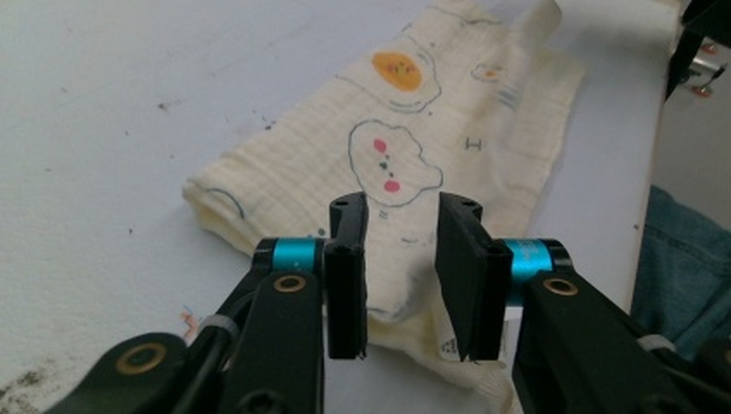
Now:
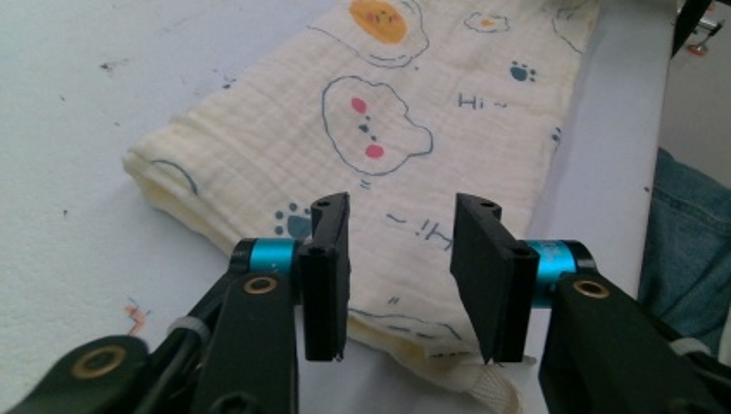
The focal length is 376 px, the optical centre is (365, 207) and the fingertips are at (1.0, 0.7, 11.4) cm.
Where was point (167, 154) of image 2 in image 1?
[220, 184]
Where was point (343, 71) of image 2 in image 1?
[367, 116]
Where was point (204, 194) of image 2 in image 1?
[249, 218]
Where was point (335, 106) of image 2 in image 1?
[359, 146]
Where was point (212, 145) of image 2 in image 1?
[256, 177]
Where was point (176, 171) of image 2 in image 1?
[227, 198]
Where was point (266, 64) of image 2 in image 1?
[301, 109]
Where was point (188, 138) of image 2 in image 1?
[236, 171]
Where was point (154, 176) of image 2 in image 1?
[208, 202]
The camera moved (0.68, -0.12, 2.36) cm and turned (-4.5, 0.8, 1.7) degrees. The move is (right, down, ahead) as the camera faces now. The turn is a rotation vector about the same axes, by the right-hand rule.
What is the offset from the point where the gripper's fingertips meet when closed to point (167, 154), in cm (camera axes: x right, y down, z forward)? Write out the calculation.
Same point in image 1: (220, 184)
Lens distortion: small
Corrected for the turn = (220, 184) rotated by (4.5, -0.8, -1.7) degrees = (212, 158)
Parallax in x = 212 − 167 = 45 px
Pixels from centre = 212 − 365 = -153 px
Depth = (focal length × move right − pixels from centre × move ahead) / parallax = (376 × 0.68 − (-153) × 2.36) / 45 = (255.68 − (-361.08)) / 45 = 616.76 / 45 = 13.7 cm
Right of the camera = (x − centre x) × depth / focal length = (167 − 365) × 13.7 / 376 = -7.2 cm
Down from the camera = (y − centre y) × depth / focal length = (154 − 207) × 13.7 / 376 = -1.9 cm
Offset = (right, down, depth) − fingertips = (-7.2, -1.9, 13.7) − (1.0, 0.7, 11.4) = (-8.2, -2.6, 2.3) cm
Between the fingers? no
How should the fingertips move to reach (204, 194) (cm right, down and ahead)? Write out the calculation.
Same point in image 1: (249, 218)
Lens distortion: small
Corrected for the turn = (249, 218) rotated by (4.5, -0.8, -1.7) degrees = (243, 192)
Parallax in x = 243 − 204 = 39 px
Pixels from centre = 243 − 365 = -122 px
Depth = (focal length × move right − pixels from centre × move ahead) / parallax = (376 × 0.68 − (-122) × 2.36) / 39 = (255.68 − (-287.92)) / 39 = 543.6 / 39 = 13.9 cm
Right of the camera = (x − centre x) × depth / focal length = (204 − 365) × 13.9 / 376 = -6.0 cm
Down from the camera = (y − centre y) × depth / focal length = (194 − 207) × 13.9 / 376 = -0.5 cm
Offset = (right, down, depth) − fingertips = (-6.0, -0.5, 13.9) − (1.0, 0.7, 11.4) = (-7.0, -1.2, 2.5) cm
Between the fingers? no
